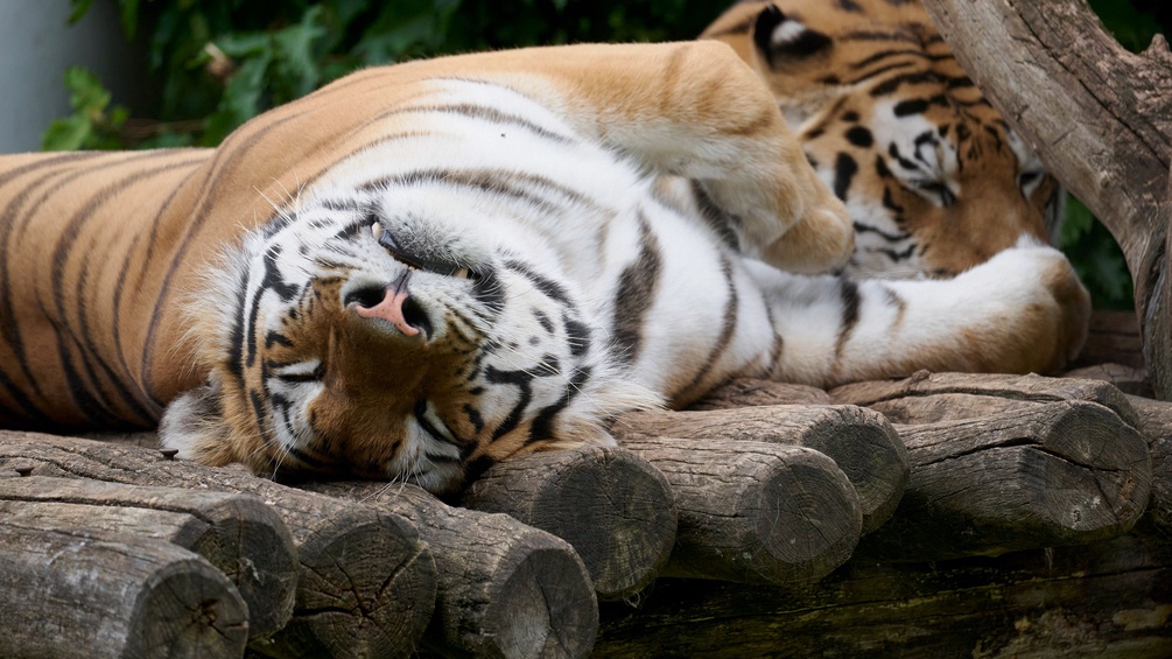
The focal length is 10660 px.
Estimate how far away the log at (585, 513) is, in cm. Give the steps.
Edges: (495, 465), (658, 576)
Physical size ≈ 16.5 cm
Apparent size = √((658 − 495)² + (576 − 465)²) = 197 px
Distance from the camera = focal length × physical size / apparent size = 10660 × 16.5 / 197 = 892.8 cm
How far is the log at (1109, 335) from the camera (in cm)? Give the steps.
Edges: (1076, 359), (1144, 359)
Physical size ≈ 6.2 cm
Apparent size = 1144 − 1076 = 68 px
Distance from the camera = focal length × physical size / apparent size = 10660 × 6.2 / 68 = 971.9 cm
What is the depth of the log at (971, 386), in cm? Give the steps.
Edges: (833, 388), (1137, 414)
Physical size ≈ 26.3 cm
Apparent size = √((1137 − 833)² + (414 − 388)²) = 305 px
Distance from the camera = focal length × physical size / apparent size = 10660 × 26.3 / 305 = 919.2 cm
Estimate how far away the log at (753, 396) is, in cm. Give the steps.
Edges: (691, 406), (832, 400)
Physical size ≈ 12.5 cm
Apparent size = √((832 − 691)² + (406 − 400)²) = 141 px
Distance from the camera = focal length × physical size / apparent size = 10660 × 12.5 / 141 = 945.0 cm
